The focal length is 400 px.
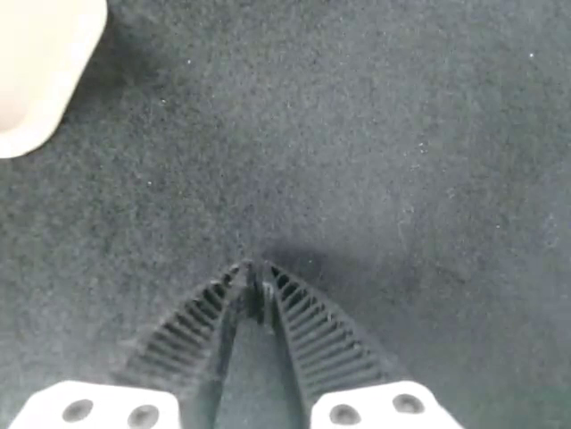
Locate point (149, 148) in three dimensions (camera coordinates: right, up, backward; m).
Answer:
(-0.050, 0.023, -0.156)

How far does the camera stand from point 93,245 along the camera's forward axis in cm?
15.1

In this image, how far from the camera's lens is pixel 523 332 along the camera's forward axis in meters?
0.158

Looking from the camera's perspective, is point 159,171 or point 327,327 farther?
point 159,171

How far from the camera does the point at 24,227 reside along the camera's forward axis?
0.150 m

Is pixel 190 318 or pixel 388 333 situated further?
pixel 388 333

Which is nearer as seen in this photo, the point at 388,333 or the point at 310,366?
the point at 310,366

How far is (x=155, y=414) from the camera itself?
0.251ft

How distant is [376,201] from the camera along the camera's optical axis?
16.0 centimetres

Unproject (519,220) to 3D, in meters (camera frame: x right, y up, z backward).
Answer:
(0.095, -0.005, -0.162)

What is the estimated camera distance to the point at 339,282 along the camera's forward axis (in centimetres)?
15.7

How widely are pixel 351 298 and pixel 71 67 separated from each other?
0.136 m

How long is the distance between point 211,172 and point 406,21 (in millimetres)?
101

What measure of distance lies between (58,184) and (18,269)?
0.034m

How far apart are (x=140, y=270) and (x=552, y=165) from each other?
0.168 metres

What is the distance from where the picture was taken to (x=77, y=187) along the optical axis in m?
0.153

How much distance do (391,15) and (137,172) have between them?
12.0cm

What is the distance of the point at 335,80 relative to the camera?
163mm

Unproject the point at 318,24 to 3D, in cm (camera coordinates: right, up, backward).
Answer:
(1.5, 7.4, -16.5)

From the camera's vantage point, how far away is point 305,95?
0.531 feet
